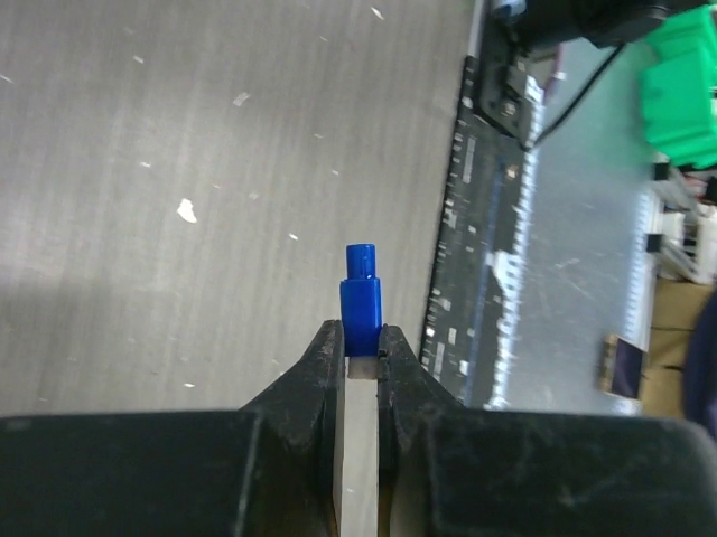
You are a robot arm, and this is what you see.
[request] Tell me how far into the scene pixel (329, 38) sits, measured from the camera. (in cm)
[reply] approximately 28.4 cm
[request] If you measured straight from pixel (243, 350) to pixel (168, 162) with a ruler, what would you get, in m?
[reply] approximately 0.100 m
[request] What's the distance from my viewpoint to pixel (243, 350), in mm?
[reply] approximately 254 mm
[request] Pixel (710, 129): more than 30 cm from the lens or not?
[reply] yes
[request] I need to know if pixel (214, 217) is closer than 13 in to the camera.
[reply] yes
